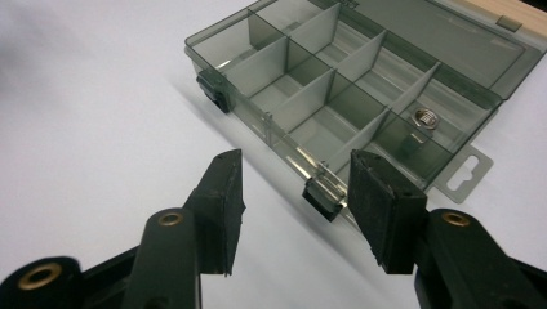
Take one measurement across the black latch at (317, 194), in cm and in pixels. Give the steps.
Real span ≈ 2.7 cm
Endpoints: (305, 182), (337, 214)
Span in the image = √((337 - 305)² + (214 - 182)²) = 45 px
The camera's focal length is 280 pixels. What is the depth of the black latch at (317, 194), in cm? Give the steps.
Distance from the camera = focal length · real span / span in the image = 280 · 2.7 / 45 = 16.8 cm
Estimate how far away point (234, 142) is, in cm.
21.8
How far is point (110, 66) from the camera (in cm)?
26.0
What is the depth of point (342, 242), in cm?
18.1
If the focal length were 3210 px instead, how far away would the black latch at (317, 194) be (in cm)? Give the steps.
Distance from the camera = focal length · real span / span in the image = 3210 · 2.7 / 45 = 192.6 cm
